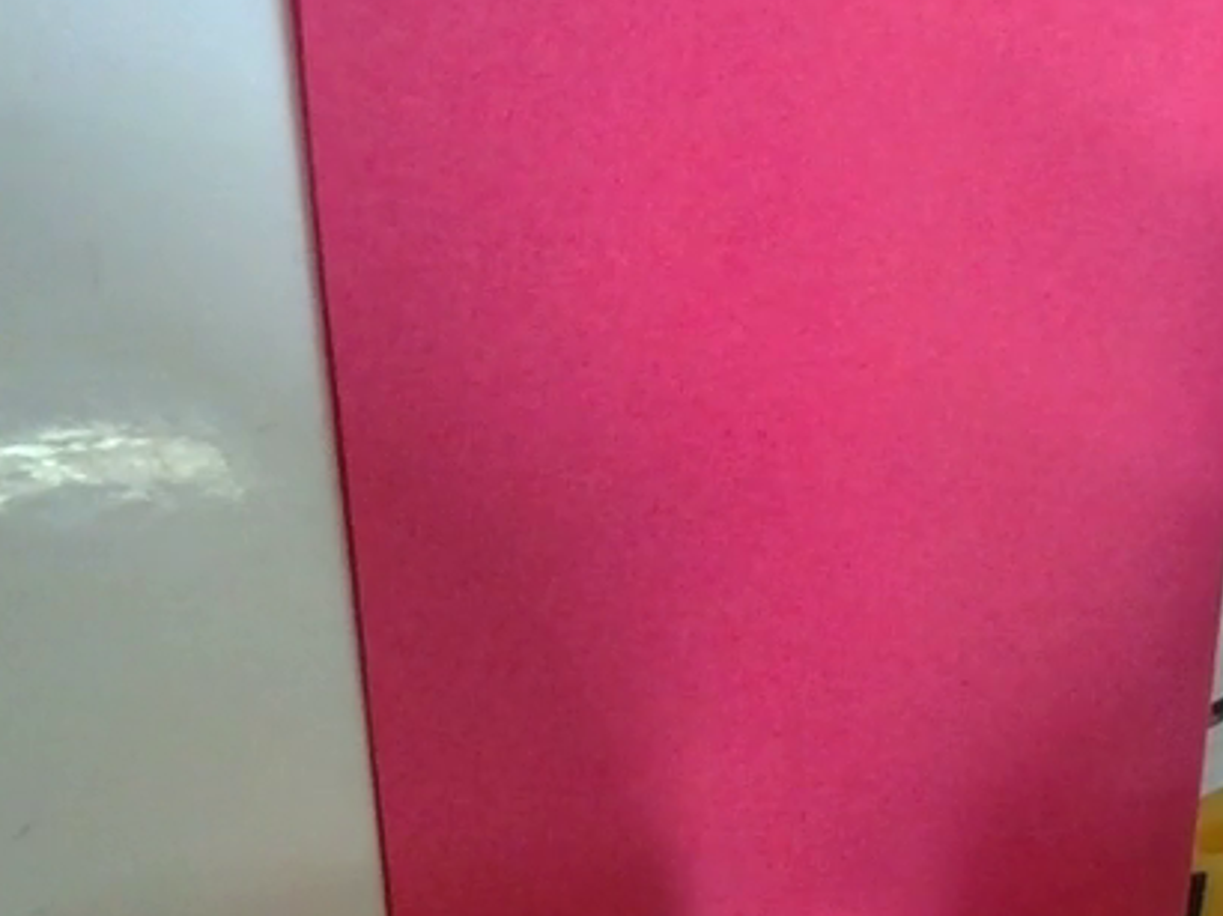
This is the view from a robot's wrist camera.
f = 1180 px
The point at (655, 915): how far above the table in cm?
0.0 cm

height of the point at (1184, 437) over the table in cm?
1.5 cm

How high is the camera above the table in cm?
6.2 cm

